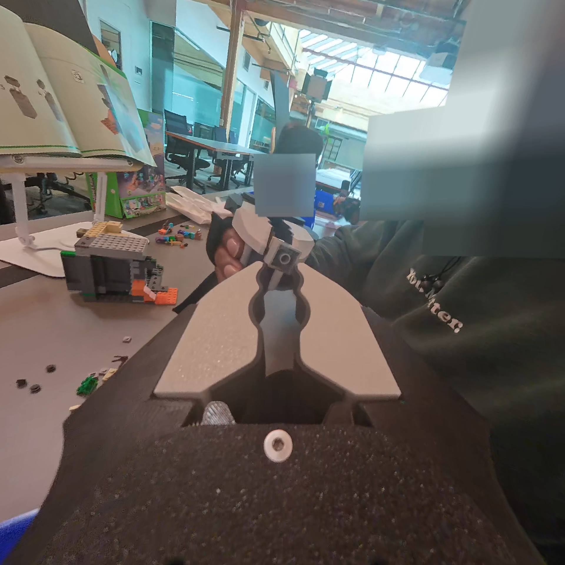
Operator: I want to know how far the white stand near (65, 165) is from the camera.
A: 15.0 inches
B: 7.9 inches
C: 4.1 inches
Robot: A
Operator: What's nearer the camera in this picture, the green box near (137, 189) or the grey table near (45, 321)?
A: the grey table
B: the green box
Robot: A
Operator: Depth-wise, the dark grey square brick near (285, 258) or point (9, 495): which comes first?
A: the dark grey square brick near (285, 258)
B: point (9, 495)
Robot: A
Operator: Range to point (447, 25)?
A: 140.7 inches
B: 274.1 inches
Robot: A
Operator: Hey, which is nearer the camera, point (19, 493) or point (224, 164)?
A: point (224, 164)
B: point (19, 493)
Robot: B
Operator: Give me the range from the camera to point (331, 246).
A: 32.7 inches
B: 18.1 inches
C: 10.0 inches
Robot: B
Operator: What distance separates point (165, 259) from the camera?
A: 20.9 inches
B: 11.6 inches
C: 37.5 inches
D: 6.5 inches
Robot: A
